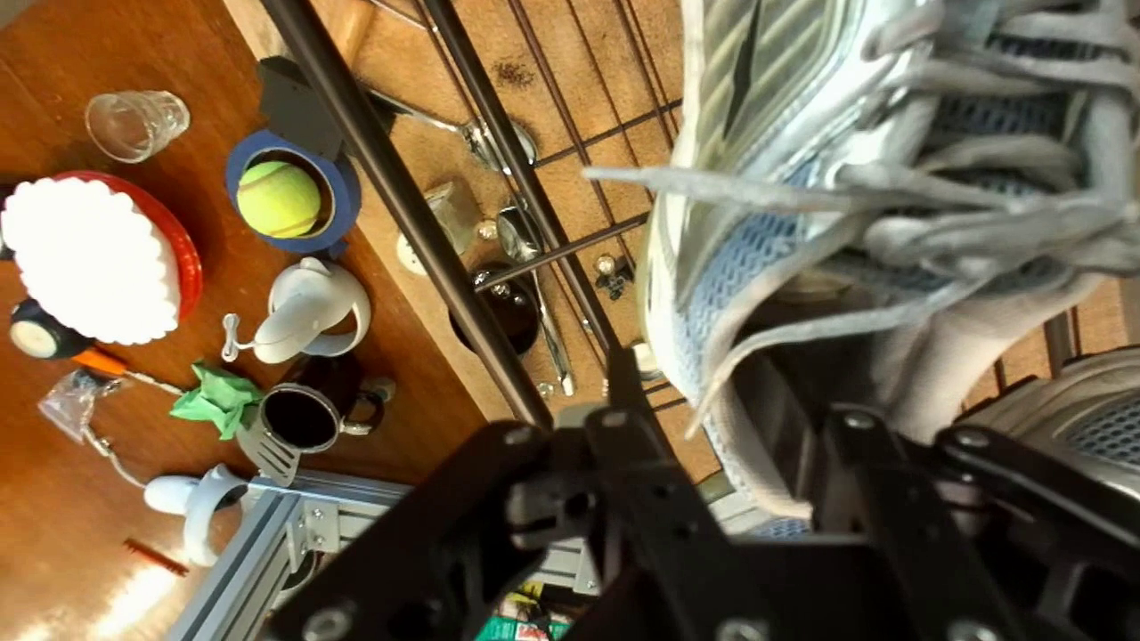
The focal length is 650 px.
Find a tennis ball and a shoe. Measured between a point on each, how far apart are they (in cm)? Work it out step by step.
Tennis ball: at (279, 194), depth ~ 53.4 cm
Shoe: at (892, 188), depth ~ 11.8 cm
Offset across the image ~ 31.0 cm
Depth offset = 53.4 - 11.8 = 41.6 cm
Distance = sqrt(offset across the image**2 + depth offset**2) = sqrt(31.0**2 + 41.6**2) = 51.9 cm
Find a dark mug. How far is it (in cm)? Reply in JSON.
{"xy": [314, 403], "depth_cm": 60.8}
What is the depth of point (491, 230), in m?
0.566
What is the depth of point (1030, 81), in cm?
11.8
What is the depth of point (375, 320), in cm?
63.0
